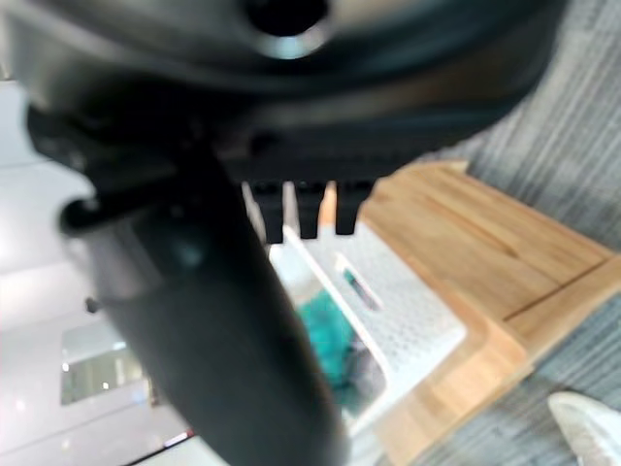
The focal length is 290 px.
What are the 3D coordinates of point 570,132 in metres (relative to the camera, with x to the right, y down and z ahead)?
(0.447, -0.189, 0.496)

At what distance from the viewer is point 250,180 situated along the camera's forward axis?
0.08m

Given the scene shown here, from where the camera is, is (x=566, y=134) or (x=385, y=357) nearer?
(x=385, y=357)

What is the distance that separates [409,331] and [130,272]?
314mm

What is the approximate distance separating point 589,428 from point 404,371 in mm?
647

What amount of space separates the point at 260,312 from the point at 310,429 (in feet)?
0.15

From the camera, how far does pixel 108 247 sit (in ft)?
0.20

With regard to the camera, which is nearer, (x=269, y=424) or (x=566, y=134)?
(x=269, y=424)

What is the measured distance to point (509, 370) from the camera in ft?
1.05

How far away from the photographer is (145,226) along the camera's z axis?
62mm

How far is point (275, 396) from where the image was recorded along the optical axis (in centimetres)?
8.5

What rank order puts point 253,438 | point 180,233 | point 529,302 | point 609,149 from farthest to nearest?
point 609,149 > point 529,302 > point 253,438 > point 180,233

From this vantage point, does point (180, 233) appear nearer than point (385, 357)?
Yes

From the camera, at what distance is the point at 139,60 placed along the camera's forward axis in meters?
0.05

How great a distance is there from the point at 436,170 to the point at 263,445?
62.3cm

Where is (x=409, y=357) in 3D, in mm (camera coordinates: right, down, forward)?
(106, 121, 308)

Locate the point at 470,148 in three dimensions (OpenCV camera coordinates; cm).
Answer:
(35.1, -20.7, 63.8)

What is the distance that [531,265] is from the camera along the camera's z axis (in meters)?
0.40

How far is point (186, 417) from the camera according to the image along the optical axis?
3.20 inches

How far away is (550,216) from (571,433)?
51.4 centimetres

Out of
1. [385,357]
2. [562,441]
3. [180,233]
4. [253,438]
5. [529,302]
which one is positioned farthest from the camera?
[562,441]

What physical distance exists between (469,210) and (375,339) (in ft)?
1.06

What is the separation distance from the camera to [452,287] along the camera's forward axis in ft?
1.16
